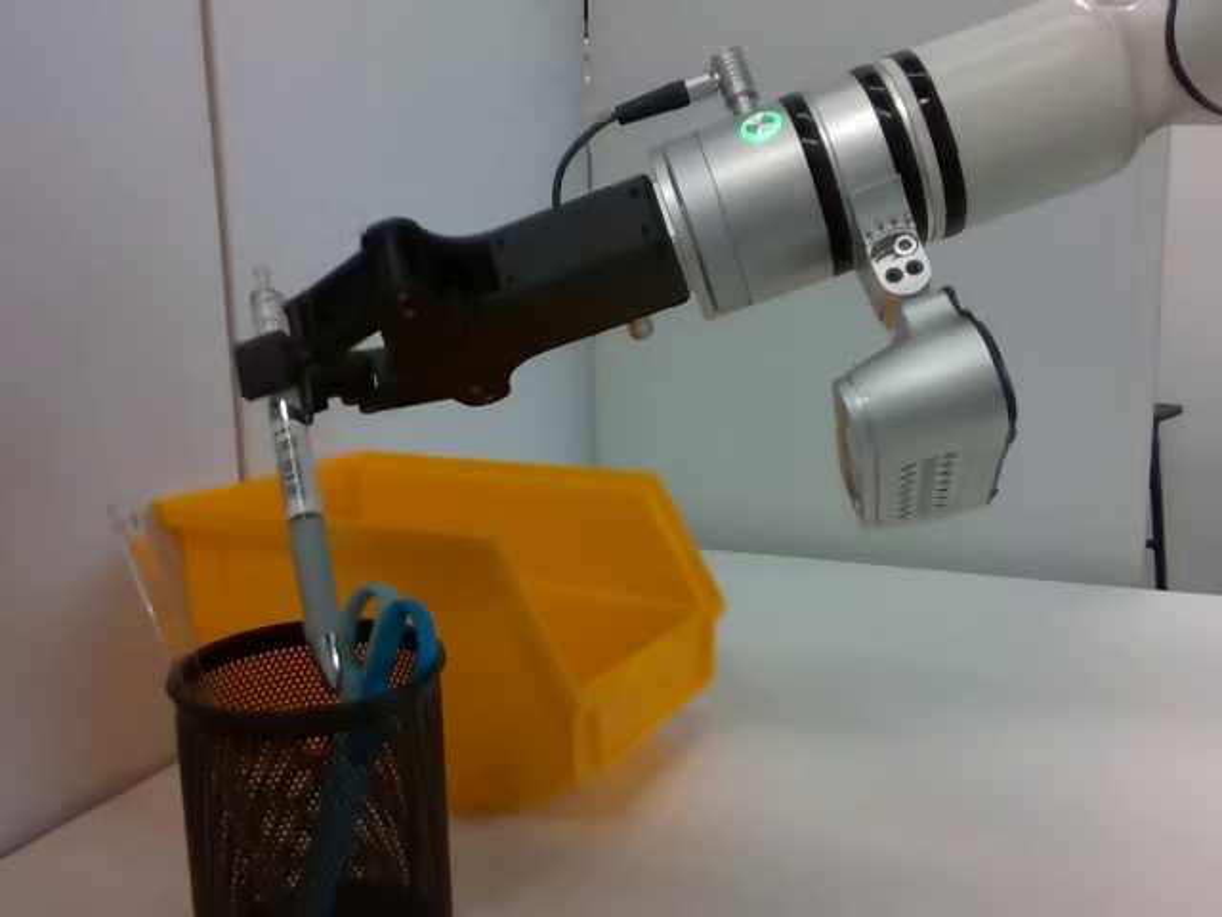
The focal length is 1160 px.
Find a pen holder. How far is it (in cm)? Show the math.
Pixel: (298, 774)
Edge pixels: (182, 774), (444, 767)
Size in the image = √((444 - 182)² + (774 - 767)²) = 262 px
Physical size ≈ 7.5 cm
Distance = focal length × physical size / size in the image = 1160 × 7.5 / 262 = 33.2 cm
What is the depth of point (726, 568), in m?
0.84
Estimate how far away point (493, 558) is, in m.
0.43
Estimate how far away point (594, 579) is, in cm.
57.1
